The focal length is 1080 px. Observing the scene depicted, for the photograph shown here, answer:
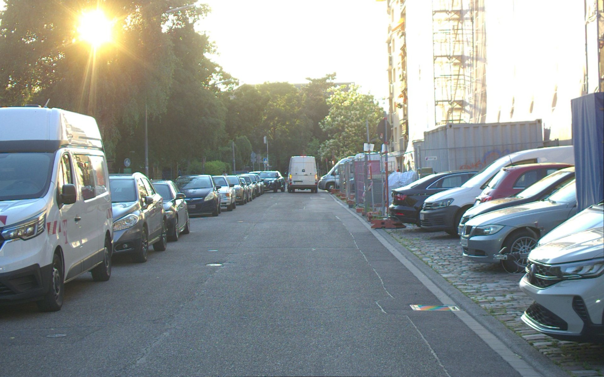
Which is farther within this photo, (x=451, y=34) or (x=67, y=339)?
(x=451, y=34)

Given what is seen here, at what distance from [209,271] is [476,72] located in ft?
104

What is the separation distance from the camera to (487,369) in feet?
28.4

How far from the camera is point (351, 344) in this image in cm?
974

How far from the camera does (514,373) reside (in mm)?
8424

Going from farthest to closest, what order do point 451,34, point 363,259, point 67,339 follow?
point 451,34
point 363,259
point 67,339

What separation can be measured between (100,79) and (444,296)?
1223 inches

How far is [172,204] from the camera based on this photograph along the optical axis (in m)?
21.7

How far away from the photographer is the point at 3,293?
11.4 metres

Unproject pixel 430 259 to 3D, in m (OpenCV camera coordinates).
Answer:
(2.25, 1.29, 18.56)

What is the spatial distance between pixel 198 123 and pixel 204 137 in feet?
3.49

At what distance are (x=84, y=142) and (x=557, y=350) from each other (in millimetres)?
7377

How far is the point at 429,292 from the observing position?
562 inches

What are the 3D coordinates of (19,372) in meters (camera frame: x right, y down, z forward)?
(-2.19, 1.46, 8.42)

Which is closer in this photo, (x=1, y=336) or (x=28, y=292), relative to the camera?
(x=1, y=336)

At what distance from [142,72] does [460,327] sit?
35985 millimetres

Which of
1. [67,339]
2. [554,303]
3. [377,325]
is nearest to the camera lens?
[554,303]

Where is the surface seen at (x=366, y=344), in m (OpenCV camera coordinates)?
(0.61, 1.45, 9.81)

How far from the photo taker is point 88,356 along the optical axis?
9.07 meters

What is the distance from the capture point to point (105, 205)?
48.9ft

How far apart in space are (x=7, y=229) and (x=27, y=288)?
66 centimetres

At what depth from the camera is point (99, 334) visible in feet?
34.0

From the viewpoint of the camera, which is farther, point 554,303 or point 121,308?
point 121,308
